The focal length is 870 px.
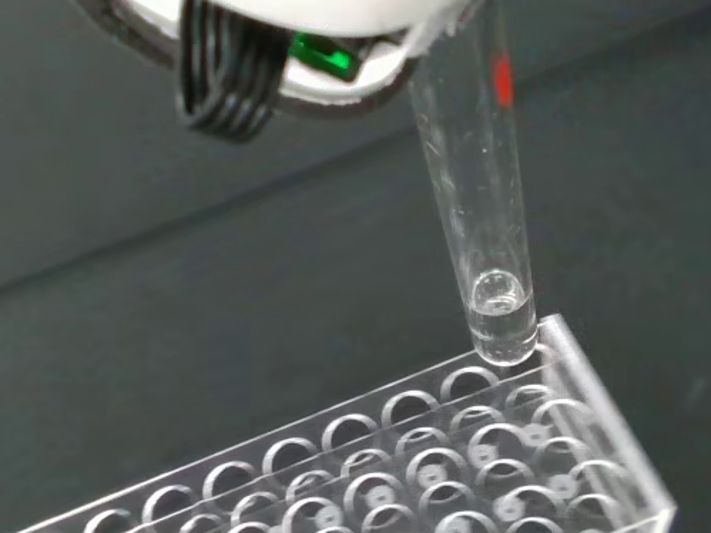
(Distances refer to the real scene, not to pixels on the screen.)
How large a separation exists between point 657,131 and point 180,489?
11.49 inches

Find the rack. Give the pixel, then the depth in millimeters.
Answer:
[317,523], 366 millimeters

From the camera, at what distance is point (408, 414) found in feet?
1.27

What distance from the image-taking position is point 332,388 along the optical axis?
40.4 centimetres

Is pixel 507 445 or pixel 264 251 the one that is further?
pixel 264 251

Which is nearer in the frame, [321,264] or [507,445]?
[507,445]

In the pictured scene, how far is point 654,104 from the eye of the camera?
46.0cm

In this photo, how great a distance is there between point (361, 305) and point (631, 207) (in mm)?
138

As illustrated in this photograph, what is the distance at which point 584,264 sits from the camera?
1.366ft

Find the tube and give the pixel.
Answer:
(476, 180)

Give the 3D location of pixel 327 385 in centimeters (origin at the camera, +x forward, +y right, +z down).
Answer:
(40.5, -1.3, 5.6)

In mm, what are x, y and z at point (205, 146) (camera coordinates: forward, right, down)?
(506, -87, -70)

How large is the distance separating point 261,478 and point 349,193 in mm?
162

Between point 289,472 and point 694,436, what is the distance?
0.17m

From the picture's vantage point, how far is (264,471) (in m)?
0.38

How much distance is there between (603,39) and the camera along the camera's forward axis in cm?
49.2

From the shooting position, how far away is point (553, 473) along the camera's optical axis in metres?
0.36

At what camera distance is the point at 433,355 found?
40.3 centimetres
